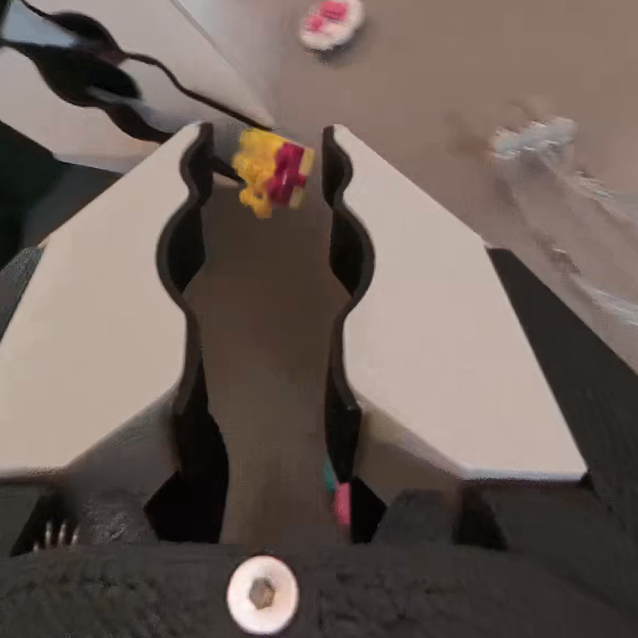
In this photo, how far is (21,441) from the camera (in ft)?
0.226

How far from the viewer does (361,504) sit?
0.166m

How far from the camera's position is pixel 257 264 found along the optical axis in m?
0.218

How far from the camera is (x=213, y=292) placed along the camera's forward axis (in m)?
0.226

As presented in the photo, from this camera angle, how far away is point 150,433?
7.2 centimetres

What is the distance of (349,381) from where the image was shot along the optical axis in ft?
0.254

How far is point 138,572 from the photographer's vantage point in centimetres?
5.7

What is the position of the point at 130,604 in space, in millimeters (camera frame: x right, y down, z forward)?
(-16, 23, 55)

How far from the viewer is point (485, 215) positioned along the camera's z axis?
0.175 m

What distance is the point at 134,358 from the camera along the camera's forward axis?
7.8cm

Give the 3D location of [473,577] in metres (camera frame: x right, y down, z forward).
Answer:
(0.013, 0.021, 0.059)

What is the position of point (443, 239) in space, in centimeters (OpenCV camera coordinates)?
(2.0, -1.4, 9.8)
